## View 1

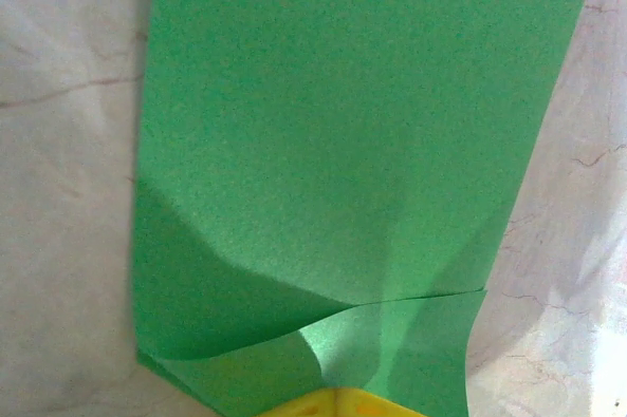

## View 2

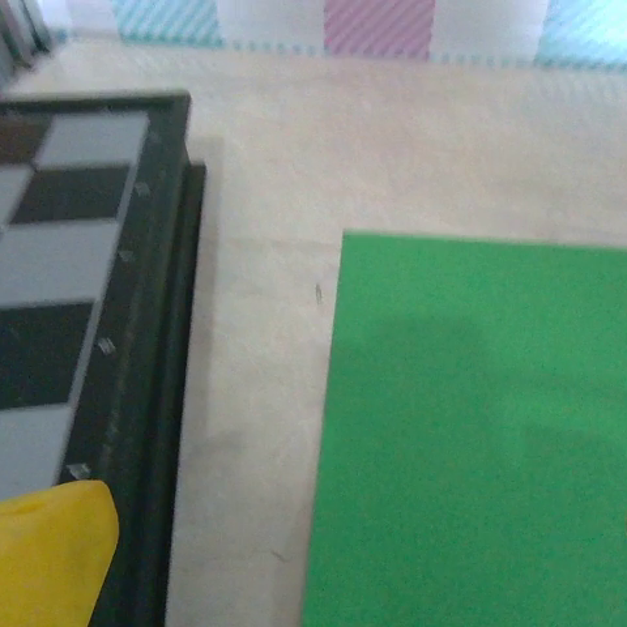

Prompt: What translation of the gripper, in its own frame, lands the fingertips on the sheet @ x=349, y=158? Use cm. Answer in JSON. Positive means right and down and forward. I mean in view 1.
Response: {"right_cm": 0.2, "down_cm": -5.4, "forward_cm": 0.9}

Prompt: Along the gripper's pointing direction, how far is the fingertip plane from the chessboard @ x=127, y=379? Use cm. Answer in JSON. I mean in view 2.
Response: {"answer_cm": 5.8}

